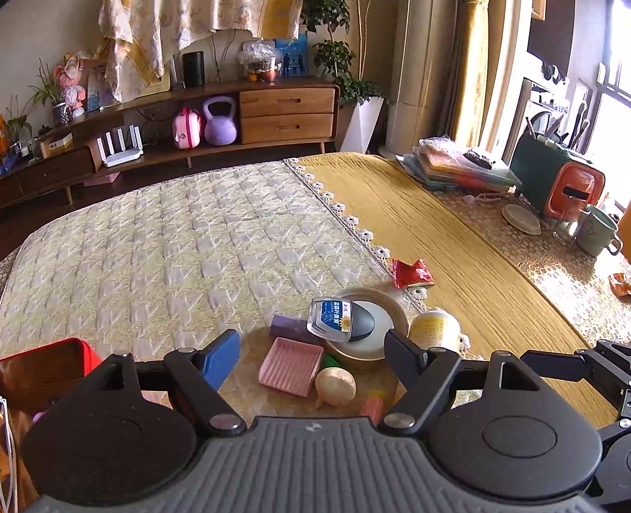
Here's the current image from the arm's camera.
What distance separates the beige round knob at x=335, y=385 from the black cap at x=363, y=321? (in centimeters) 5.8
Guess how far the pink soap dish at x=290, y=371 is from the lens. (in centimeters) 22.1
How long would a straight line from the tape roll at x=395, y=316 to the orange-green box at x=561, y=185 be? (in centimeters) 44.4
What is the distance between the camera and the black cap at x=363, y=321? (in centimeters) 23.2
